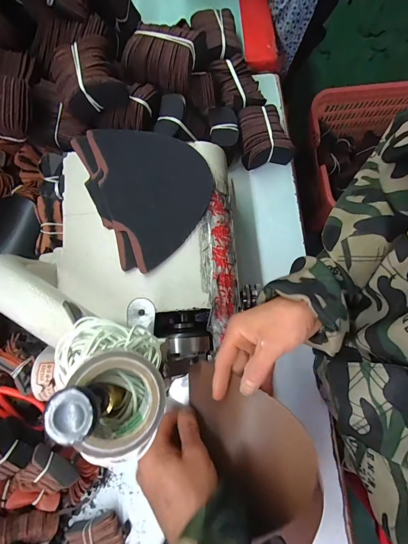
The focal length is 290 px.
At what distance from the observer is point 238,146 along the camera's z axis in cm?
51.3

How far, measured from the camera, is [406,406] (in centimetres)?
25.0

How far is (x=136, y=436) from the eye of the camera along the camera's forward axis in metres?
0.14

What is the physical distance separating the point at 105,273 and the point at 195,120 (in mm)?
284

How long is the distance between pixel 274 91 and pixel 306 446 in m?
0.59

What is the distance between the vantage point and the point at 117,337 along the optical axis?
0.585 feet

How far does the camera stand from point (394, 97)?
3.539 feet

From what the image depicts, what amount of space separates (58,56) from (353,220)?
0.42 m

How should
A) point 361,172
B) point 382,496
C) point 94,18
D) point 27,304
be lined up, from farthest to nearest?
point 94,18
point 361,172
point 382,496
point 27,304

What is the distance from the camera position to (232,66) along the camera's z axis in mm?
507

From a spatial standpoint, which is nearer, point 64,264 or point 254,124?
point 64,264

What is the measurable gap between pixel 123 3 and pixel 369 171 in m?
0.49

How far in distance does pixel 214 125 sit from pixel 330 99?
79.5 cm

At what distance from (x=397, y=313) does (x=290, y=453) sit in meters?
0.18

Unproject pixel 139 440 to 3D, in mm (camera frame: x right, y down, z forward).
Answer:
(-31, 81, 141)

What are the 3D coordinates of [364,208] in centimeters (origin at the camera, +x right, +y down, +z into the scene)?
(16.3, -6.5, 29.9)

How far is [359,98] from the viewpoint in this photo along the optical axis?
106.2cm

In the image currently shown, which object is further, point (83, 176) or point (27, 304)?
point (83, 176)

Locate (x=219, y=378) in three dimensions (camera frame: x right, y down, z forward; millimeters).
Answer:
(16, 112, 307)

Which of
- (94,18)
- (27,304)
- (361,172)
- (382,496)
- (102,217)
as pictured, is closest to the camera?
(27,304)

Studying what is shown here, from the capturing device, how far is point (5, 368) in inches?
15.84

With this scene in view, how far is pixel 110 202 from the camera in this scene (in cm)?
37.5
